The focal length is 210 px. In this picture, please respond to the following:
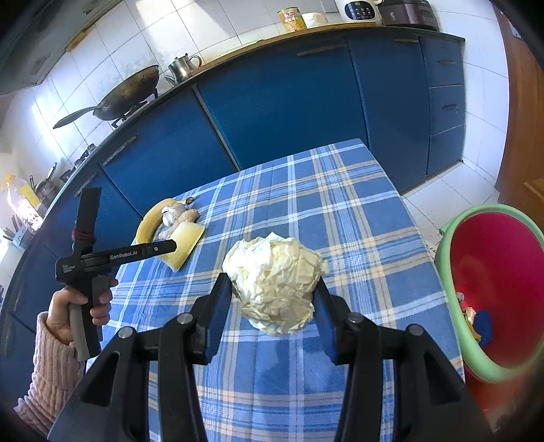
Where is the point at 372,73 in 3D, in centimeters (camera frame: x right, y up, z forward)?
(33.1, 49.5, 48.7)

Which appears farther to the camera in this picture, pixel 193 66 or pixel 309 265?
pixel 193 66

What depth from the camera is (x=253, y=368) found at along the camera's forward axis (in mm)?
163

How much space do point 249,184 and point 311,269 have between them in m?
0.311

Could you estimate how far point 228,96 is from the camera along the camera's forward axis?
0.475 m

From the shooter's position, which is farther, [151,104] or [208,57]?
[208,57]

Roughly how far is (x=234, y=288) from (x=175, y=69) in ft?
3.217

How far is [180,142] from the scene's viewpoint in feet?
1.719

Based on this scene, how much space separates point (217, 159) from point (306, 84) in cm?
34.8

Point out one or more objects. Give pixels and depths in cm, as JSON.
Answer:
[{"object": "sponge", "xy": [185, 241], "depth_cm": 31.5}, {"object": "crumpled white paper ball", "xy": [274, 282], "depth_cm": 9.0}, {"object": "blue checked tablecloth", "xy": [340, 210], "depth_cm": 25.8}]

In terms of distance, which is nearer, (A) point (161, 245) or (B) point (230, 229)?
(A) point (161, 245)

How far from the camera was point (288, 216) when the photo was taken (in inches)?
11.34

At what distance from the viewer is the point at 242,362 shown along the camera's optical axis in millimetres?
170

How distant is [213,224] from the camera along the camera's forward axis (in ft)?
1.125

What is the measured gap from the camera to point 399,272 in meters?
0.174

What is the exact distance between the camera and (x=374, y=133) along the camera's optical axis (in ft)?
2.100

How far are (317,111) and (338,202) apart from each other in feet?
1.397

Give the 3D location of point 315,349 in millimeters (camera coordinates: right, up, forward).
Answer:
(40, -110, 158)
